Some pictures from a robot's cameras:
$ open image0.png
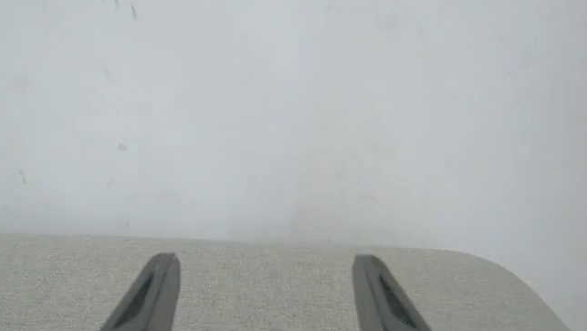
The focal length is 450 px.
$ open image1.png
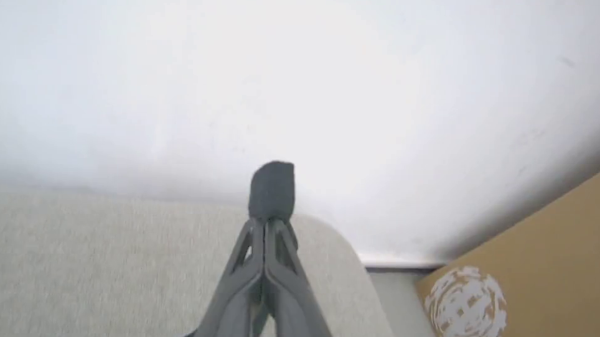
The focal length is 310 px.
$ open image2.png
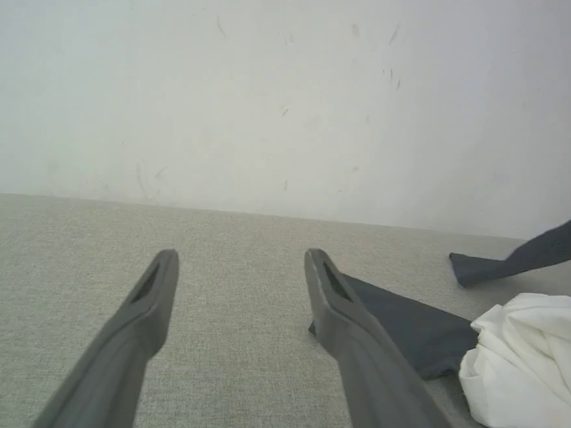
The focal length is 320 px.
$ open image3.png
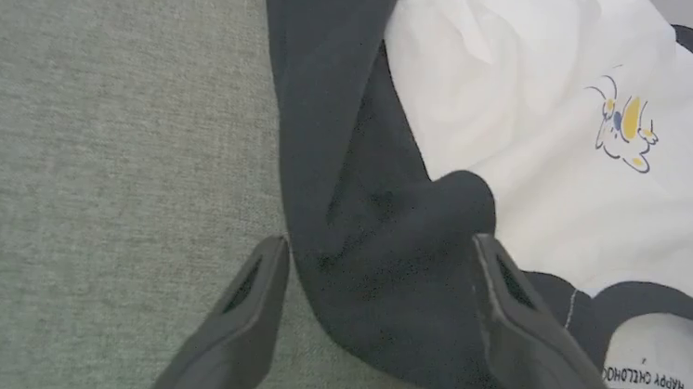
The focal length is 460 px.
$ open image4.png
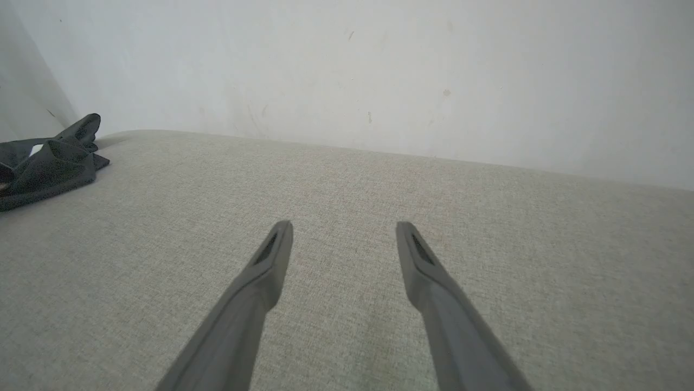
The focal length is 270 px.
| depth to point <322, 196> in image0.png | 59.0 cm. |
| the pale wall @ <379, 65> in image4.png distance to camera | 42.5 cm. |
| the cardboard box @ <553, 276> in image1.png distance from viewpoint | 59.2 cm. |
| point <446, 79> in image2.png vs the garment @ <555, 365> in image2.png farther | Point <446, 79> in image2.png. |
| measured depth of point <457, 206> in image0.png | 61.2 cm. |
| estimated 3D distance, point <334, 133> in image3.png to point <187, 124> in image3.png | 5.0 cm. |
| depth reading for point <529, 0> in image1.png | 35.8 cm. |
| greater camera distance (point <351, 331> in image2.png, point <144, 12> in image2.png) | Point <144, 12> in image2.png. |
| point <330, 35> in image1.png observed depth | 33.1 cm. |
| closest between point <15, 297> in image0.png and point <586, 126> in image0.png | Point <15, 297> in image0.png. |
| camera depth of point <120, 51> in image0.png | 50.2 cm. |
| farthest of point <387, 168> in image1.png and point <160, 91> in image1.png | Point <387, 168> in image1.png. |
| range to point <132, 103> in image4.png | 70.3 cm. |
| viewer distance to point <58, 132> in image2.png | 50.2 cm. |
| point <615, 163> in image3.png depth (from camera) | 22.1 cm. |
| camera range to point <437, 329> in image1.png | 77.3 cm. |
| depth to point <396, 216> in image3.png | 15.1 cm. |
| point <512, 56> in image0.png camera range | 54.2 cm. |
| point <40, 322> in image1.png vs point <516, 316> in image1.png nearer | Point <40, 322> in image1.png. |
